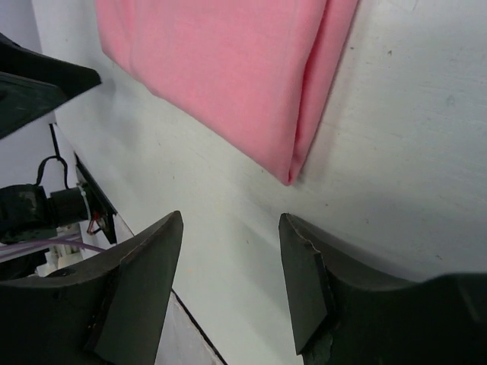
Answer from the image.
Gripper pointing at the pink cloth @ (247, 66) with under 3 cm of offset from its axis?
no
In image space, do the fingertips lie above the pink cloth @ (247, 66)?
no
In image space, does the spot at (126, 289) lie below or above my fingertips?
below
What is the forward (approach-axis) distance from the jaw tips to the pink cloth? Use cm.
4.0 cm
